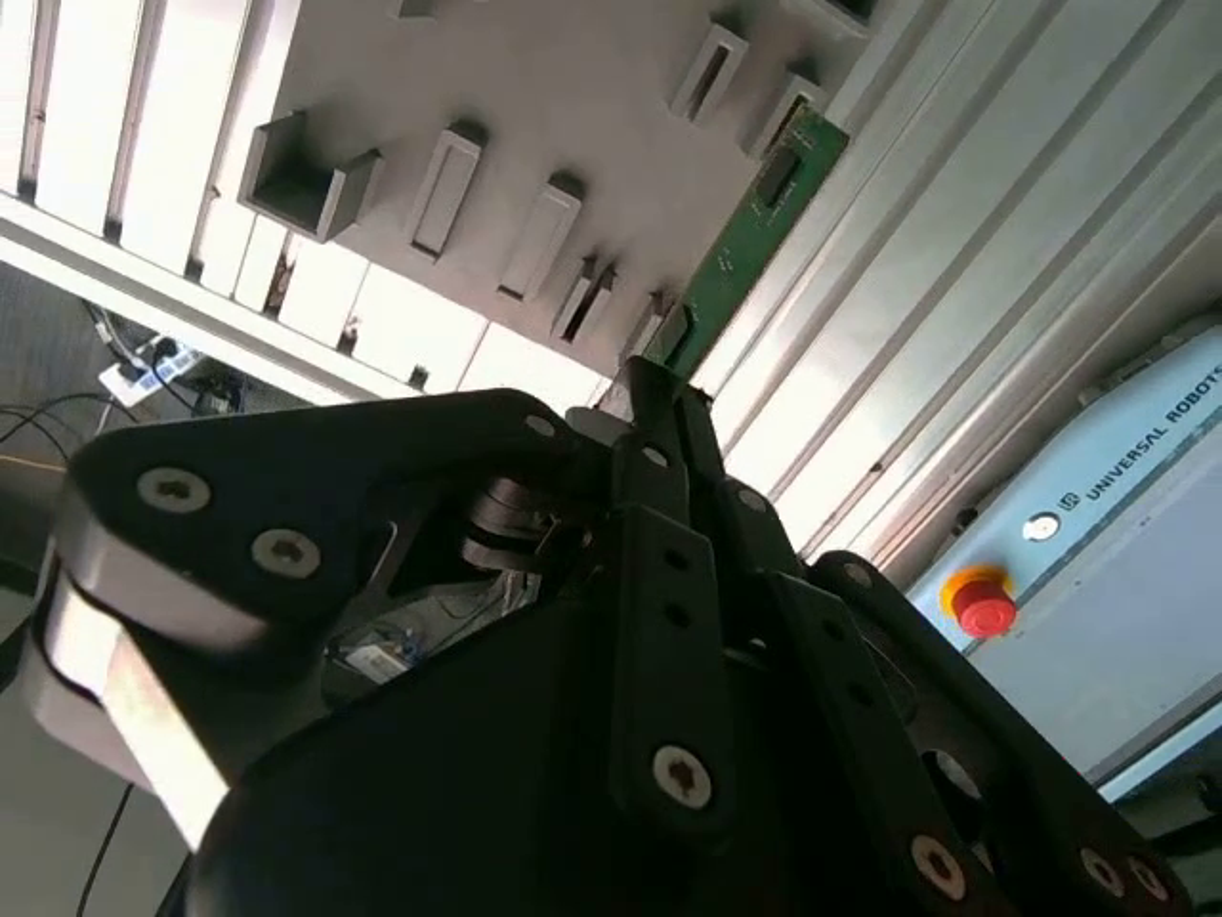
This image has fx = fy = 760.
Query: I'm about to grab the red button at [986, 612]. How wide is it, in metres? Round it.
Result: 0.03
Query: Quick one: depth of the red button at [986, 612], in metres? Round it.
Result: 0.38
